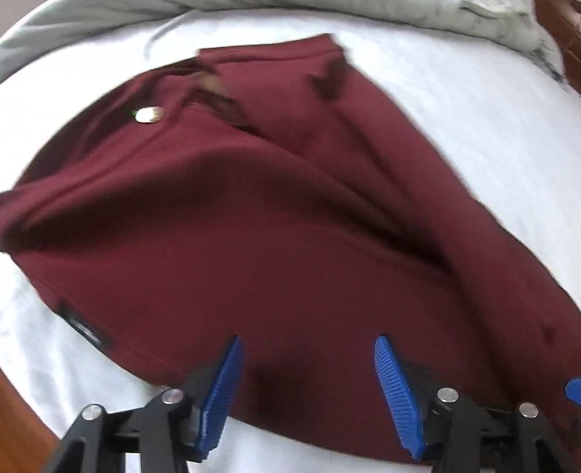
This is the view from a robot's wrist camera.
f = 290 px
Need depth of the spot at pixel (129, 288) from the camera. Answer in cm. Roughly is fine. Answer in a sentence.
The distance between the lens and the spot at pixel (129, 288) is 14 cm.
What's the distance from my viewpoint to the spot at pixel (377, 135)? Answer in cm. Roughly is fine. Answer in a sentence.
Measured from the camera, the spot at pixel (377, 135) is 19 cm away.
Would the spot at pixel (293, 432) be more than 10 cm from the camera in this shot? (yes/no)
Yes.
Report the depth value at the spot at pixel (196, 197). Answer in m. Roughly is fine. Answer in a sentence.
The z-distance from the camera to the spot at pixel (196, 197) is 0.16 m.
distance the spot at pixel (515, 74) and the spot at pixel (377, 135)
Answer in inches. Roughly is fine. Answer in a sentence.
Between the spot at pixel (515, 74) and the spot at pixel (377, 135), the distance is 34 in.
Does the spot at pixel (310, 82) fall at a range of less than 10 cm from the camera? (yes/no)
No.
